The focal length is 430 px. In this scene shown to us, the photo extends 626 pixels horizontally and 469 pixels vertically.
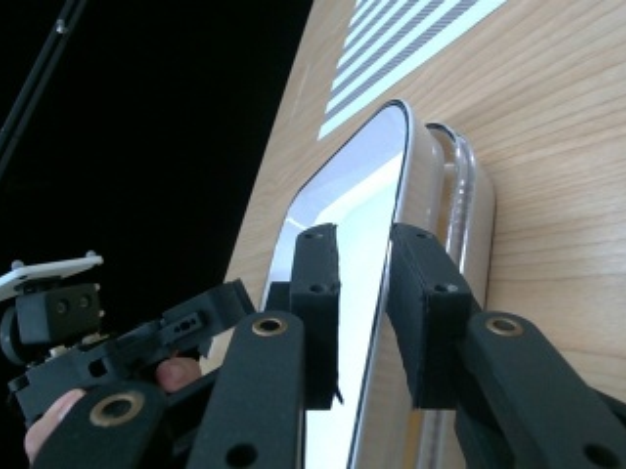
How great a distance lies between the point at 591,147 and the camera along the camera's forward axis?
0.120 meters

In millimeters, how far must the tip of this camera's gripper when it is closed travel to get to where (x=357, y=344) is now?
93

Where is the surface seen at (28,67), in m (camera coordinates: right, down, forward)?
(-0.552, -0.326, 0.841)

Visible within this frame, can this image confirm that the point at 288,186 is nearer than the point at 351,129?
No

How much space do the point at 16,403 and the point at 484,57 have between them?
28.7 cm

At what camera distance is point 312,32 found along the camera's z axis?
1.696ft

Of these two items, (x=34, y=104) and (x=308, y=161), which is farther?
(x=34, y=104)

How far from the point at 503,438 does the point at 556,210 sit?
87 mm

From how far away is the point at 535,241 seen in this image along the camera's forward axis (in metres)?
0.128

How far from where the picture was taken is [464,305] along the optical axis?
0.069 m

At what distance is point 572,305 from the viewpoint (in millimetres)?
110

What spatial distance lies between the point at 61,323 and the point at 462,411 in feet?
0.805

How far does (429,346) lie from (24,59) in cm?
102.5

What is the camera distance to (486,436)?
62 mm

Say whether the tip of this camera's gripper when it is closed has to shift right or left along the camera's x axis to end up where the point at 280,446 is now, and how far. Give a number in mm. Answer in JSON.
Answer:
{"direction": "left", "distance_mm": 16}

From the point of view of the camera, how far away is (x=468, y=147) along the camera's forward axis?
131mm

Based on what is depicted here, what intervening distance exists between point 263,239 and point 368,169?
8.28 inches

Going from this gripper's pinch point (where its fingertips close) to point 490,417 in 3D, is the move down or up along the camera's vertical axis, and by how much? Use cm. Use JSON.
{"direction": "down", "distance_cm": 2.1}

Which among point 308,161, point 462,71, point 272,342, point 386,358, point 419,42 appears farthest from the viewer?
point 308,161

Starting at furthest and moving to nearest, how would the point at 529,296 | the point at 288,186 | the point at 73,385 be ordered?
the point at 288,186, the point at 73,385, the point at 529,296

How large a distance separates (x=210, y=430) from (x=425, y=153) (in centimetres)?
9.3

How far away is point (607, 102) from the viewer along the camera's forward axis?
0.120 meters

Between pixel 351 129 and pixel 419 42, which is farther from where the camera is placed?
pixel 351 129

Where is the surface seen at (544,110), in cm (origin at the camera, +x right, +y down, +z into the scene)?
(7.9, -4.2, 14.1)

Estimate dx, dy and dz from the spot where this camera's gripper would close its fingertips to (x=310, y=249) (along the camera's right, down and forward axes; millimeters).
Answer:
(-13, -3, -24)

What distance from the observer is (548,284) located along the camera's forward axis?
0.119m

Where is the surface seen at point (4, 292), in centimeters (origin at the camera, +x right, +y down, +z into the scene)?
(-17.8, 3.3, 25.1)
